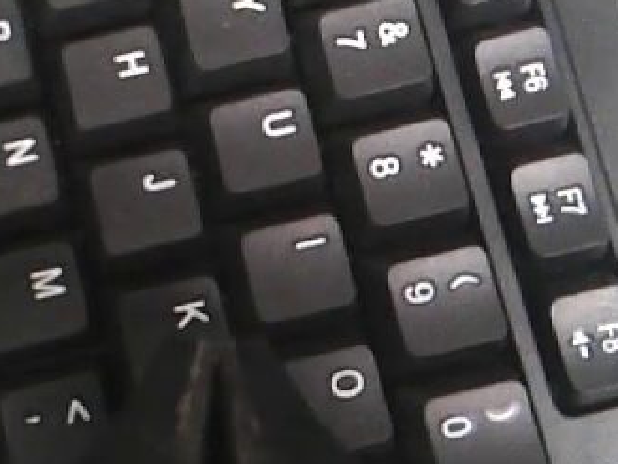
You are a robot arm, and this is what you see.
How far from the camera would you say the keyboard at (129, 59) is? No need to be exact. About 5 in.
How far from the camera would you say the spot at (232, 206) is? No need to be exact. About 5 in.
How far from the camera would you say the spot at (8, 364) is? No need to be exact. About 5 in.
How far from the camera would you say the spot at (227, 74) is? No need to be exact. About 5 in.
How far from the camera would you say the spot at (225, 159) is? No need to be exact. About 5 in.
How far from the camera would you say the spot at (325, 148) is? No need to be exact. About 5 in.
